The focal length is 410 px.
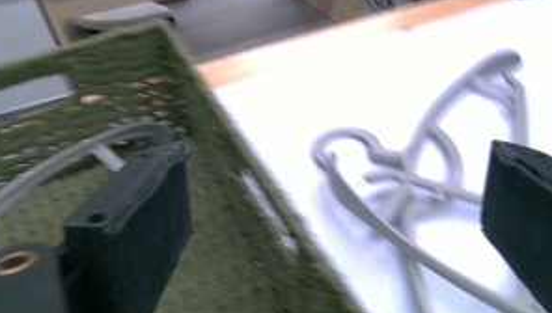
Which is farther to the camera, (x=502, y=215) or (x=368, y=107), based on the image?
(x=368, y=107)

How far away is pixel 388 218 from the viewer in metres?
0.315

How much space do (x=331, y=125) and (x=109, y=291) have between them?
352mm

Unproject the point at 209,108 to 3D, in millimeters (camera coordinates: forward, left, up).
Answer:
(255, 41, 30)

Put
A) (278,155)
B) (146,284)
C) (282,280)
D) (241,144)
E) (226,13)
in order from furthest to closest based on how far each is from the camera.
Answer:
(226,13)
(278,155)
(282,280)
(241,144)
(146,284)

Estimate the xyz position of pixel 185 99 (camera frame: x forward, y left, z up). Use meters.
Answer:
(0.341, 0.075, 0.048)

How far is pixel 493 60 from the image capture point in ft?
1.477

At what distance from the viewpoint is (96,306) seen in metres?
0.069

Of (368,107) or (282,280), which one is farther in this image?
(368,107)

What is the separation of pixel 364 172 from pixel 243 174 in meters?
0.148

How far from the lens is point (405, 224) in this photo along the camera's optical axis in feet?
1.014

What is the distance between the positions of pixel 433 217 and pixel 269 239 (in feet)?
0.500

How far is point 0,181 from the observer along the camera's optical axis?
33.8 cm

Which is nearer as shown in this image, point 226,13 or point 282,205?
point 282,205

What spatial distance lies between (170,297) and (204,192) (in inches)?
3.47

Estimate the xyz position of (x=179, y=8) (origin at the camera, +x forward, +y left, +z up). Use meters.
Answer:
(2.054, 0.488, 0.756)

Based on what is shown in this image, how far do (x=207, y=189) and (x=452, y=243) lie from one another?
19.6 cm

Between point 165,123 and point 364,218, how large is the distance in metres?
0.196

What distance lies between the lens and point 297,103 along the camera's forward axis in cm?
43.6

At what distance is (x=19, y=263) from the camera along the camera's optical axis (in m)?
0.066

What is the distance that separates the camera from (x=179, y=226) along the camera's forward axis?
93 mm

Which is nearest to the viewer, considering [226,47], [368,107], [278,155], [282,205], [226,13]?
[282,205]

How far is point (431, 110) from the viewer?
0.411 meters
